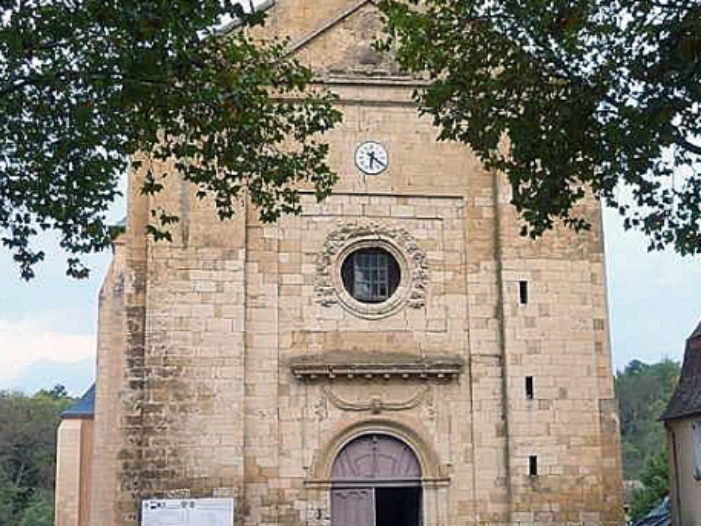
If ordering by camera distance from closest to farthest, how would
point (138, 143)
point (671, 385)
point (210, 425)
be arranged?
point (138, 143) < point (210, 425) < point (671, 385)

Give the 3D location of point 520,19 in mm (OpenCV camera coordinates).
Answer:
(1675, -2400, 10914)

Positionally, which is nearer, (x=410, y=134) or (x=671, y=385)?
(x=410, y=134)

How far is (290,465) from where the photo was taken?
60.8 feet

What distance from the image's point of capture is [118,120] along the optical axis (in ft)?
38.2

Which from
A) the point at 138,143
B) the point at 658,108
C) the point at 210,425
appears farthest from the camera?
the point at 210,425

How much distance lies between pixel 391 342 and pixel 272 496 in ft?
10.5

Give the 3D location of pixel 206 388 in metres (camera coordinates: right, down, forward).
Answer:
(-2.33, 2.03, 18.41)

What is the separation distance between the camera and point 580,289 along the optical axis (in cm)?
1969

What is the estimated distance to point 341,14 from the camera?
2022 centimetres

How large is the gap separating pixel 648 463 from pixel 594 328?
19.6 metres

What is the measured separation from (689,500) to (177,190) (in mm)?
12710

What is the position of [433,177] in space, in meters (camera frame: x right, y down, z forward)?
(1.48, -1.53, 19.93)

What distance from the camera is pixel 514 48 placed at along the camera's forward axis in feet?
36.3

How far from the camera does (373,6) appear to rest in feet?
67.0

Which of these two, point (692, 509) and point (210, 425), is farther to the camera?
point (692, 509)

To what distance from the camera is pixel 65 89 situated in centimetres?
1141

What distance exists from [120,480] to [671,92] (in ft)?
38.3

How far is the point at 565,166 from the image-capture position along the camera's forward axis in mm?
10683

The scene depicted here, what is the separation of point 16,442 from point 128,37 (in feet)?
149

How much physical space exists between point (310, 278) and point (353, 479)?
3.43m

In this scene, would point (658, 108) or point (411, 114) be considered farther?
point (411, 114)

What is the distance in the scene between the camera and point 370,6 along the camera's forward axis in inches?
801
